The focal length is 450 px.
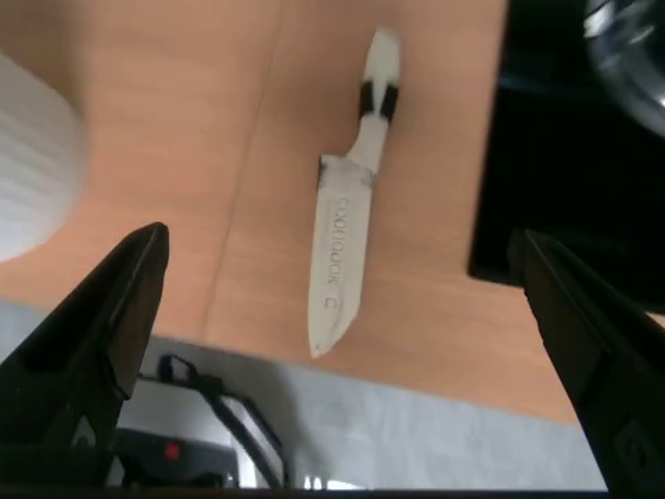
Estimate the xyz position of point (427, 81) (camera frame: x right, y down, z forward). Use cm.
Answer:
(8.3, -14.9, 40.3)

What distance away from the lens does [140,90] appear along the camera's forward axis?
0.402m

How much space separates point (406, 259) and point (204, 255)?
0.547 ft

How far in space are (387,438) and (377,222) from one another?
876 millimetres

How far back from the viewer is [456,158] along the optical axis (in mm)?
388

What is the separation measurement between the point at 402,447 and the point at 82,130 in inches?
39.40

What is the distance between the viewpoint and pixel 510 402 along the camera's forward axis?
350 mm

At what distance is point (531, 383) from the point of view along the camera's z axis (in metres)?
0.353

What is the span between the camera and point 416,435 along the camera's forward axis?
1097 mm

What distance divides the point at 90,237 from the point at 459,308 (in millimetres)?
312

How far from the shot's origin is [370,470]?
3.616 ft

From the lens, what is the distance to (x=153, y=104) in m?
0.399

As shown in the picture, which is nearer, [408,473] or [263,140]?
[263,140]

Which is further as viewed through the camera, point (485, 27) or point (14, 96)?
point (485, 27)

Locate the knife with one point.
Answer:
(340, 283)

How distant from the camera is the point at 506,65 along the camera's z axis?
0.403 meters

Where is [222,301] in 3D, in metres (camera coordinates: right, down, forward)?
(-0.091, 0.043, 0.364)

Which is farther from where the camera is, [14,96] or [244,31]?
[244,31]
